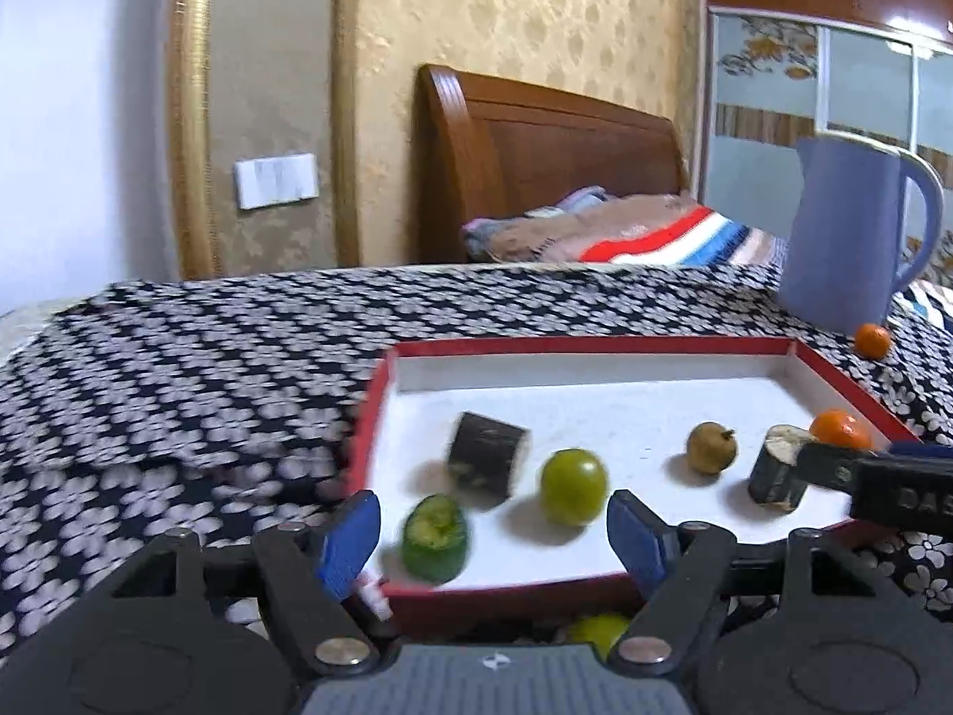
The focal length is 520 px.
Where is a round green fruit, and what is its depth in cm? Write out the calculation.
Position in the image: (574, 486)
Endpoints: (569, 527), (578, 447)
Span in the image = sqrt((578 - 569)**2 + (527 - 447)**2) = 81 px
Physical span ~ 3.6 cm
Distance = focal length * physical span / span in the image = 520 * 3.6 / 81 = 23.1 cm
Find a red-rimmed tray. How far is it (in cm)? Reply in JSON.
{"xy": [837, 376], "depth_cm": 31.9}
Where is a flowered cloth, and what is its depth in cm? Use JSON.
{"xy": [177, 366], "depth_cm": 37.1}
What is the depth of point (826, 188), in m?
0.48
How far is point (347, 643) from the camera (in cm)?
6.1
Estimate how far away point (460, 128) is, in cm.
115.5
